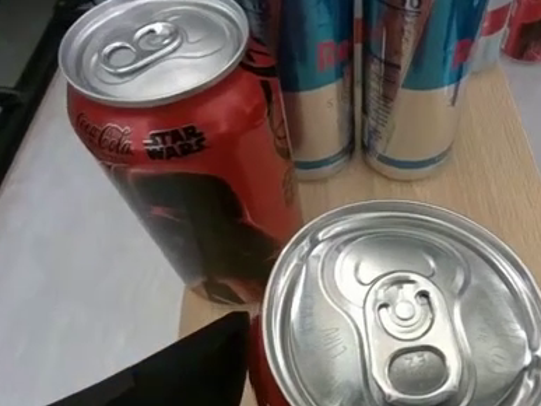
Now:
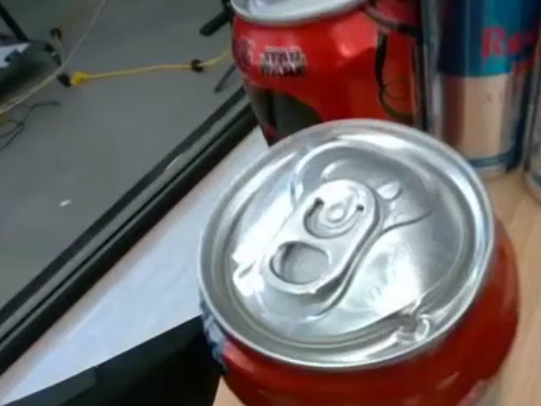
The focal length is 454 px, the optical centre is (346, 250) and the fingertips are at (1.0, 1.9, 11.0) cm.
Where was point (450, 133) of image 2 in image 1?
[297, 143]
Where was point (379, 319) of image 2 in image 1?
[515, 377]
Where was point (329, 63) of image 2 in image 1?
[230, 130]
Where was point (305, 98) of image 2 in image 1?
[209, 171]
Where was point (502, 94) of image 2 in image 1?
[339, 96]
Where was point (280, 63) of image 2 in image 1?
[174, 144]
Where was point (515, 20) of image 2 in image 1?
[339, 29]
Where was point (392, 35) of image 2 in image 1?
[271, 82]
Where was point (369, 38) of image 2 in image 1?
[257, 93]
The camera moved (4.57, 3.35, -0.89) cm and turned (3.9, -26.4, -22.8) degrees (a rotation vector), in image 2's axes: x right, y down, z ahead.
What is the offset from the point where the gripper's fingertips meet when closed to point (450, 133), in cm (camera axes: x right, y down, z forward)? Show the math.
Match in image 1: (297, 143)
Lens distortion: small
With the camera's turn undone = (297, 143) rotated by (-3.9, 26.4, 22.8) degrees = (551, 200)
Parallax in x = 551 - 450 = 101 px
Pixels from centre = 551 - 346 = 205 px
Depth = (focal length * move right - pixels from centre * move ahead) / parallax = (454 * 4.57 - 205 * (-0.89)) / 101 = (2074.78 - (-182.45)) / 101 = 2257.23 / 101 = 22.3 cm
Right of the camera = (x - centre x) * depth / focal length = (450 - 346) * 22.3 / 454 = 5.1 cm
Down from the camera = (y - centre y) * depth / focal length = (133 - 250) * 22.3 / 454 = -5.7 cm
Offset = (right, down, depth) - fingertips = (5.1, -5.7, 22.3) - (1.0, 1.9, 11.0) = (4.1, -7.6, 11.3) cm
Is that point where the fingertips would close? no
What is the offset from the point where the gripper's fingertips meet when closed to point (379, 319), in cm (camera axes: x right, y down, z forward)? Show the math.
Match in image 1: (515, 377)
Lens distortion: small
With the camera's turn undone = (515, 377) rotated by (-3.9, 26.4, 22.8) degrees = (726, 585)
Parallax in x = 726 - 379 = 347 px
Pixels from centre = 726 - 346 = 380 px
Depth = (focal length * move right - pixels from centre * move ahead) / parallax = (454 * 4.57 - 380 * (-0.89)) / 347 = (2074.78 - (-338.2)) / 347 = 2412.98 / 347 = 7.0 cm
Right of the camera = (x - centre x) * depth / focal length = (379 - 346) * 7.0 / 454 = 0.5 cm
Down from the camera = (y - centre y) * depth / focal length = (319 - 250) * 7.0 / 454 = 1.1 cm
Offset = (right, down, depth) - fingertips = (0.5, 1.1, 7.0) - (1.0, 1.9, 11.0) = (-0.5, -0.8, -4.0) cm
Is that point where the fingertips would close? no
